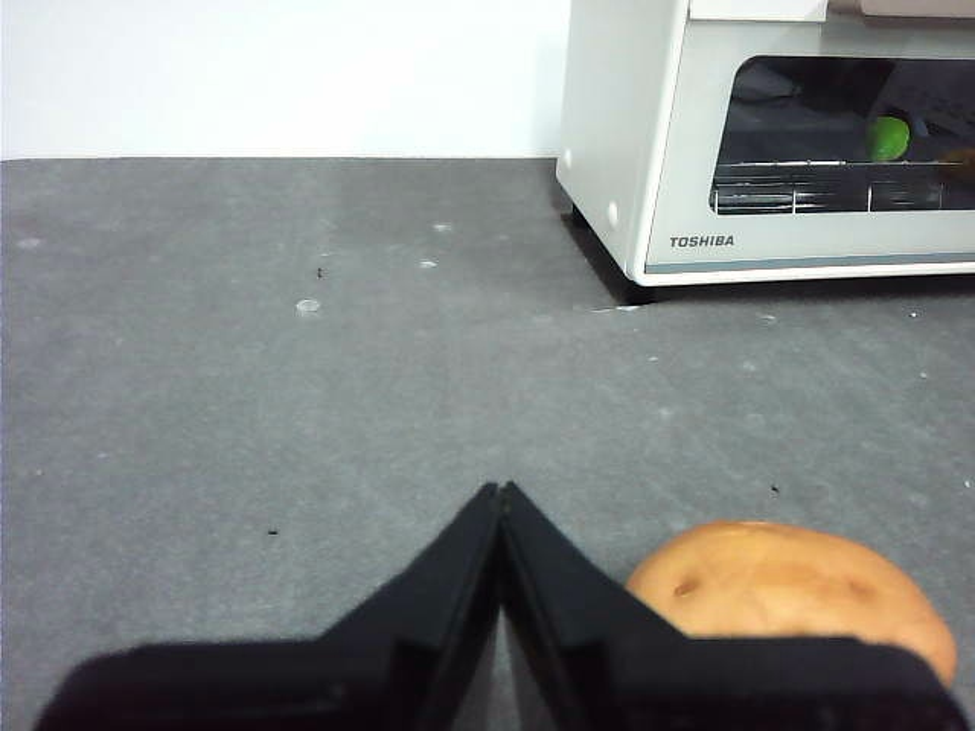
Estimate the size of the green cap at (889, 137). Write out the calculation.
Physical size ≈ 2.5 cm
Opposite edges: (889, 116), (889, 160)
Size in the image = 160 − 116 = 44 px
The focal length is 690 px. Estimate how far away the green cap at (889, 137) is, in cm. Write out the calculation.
Distance from the camera = focal length × physical size / size in the image = 690 × 2.5 / 44 = 39.2 cm
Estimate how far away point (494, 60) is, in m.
0.68
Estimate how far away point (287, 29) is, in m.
0.64
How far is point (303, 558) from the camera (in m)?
0.26
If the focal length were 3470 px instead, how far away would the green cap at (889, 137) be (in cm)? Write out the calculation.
Distance from the camera = focal length × physical size / size in the image = 3470 × 2.5 / 44 = 197.2 cm
